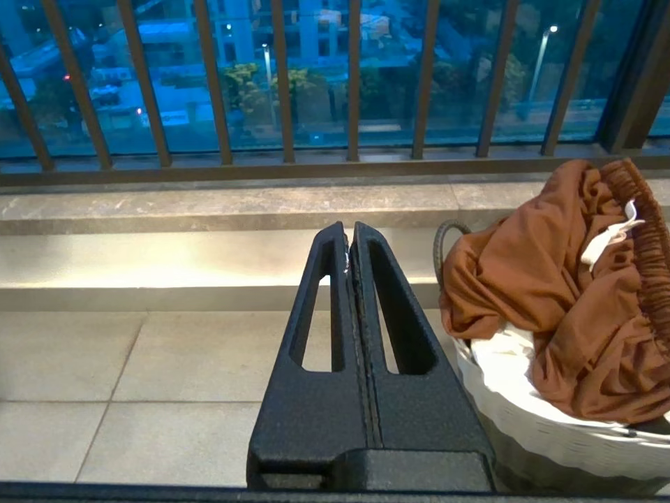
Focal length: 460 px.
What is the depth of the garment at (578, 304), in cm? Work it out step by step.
Physical span ≈ 26.4 cm
Edges: (515, 210), (655, 418)
Span in pixels = √((655 - 515)² + (418 - 210)²) = 251 px
Depth = focal length × physical span / span in pixels = 460 × 26.4 / 251 = 48.4 cm
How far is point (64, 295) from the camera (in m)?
1.051
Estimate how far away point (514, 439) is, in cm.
54.6
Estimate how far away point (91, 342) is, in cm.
100.7
